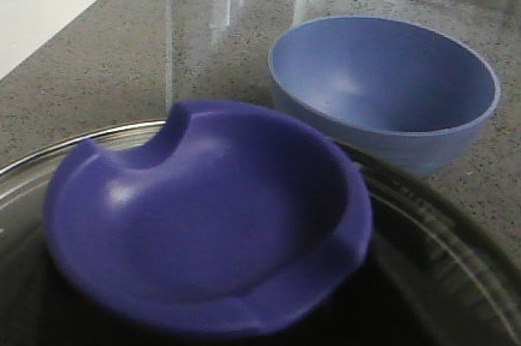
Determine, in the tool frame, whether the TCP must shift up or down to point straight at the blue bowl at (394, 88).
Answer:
down
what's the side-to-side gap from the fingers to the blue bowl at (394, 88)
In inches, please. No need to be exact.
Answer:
right: 6
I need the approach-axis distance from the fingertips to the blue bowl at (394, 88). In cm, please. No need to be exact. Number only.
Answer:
33
